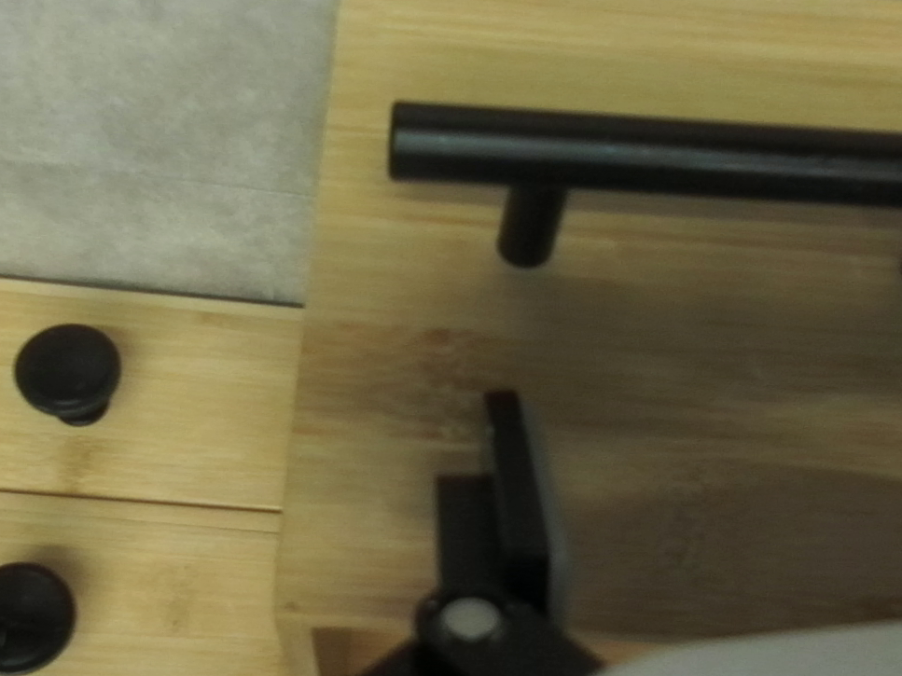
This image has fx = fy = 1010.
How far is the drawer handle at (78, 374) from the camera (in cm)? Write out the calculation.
True size ≈ 3.3 cm
Edge pixels: (22, 348), (114, 391)
Size in pixels = sqrt((114 - 22)^2 + (391 - 348)^2) = 102 px
Depth = focal length * true size / size in pixels = 1010 * 3.3 / 102 = 32.7 cm
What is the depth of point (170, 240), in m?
0.330
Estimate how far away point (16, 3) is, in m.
0.245
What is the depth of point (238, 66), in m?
0.260
